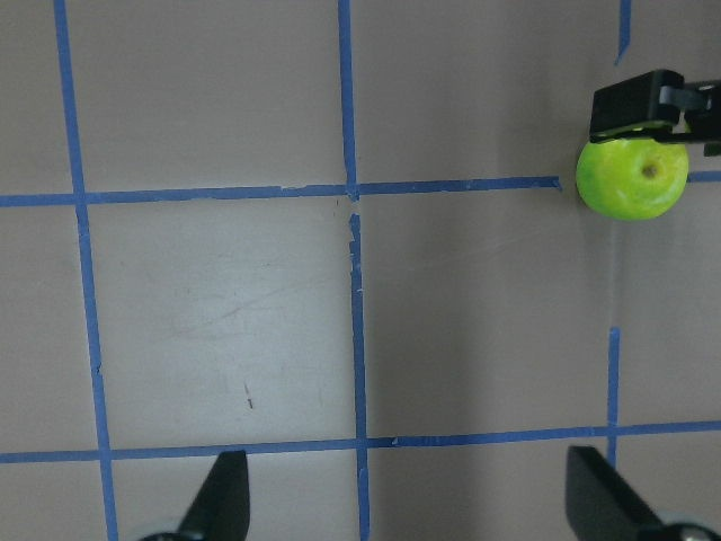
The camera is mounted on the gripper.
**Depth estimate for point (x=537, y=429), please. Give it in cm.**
49.9

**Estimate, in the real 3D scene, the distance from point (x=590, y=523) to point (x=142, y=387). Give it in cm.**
44.3

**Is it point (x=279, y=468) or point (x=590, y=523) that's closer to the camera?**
point (x=590, y=523)

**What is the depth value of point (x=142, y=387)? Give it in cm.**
48.4

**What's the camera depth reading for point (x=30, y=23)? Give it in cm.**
44.1

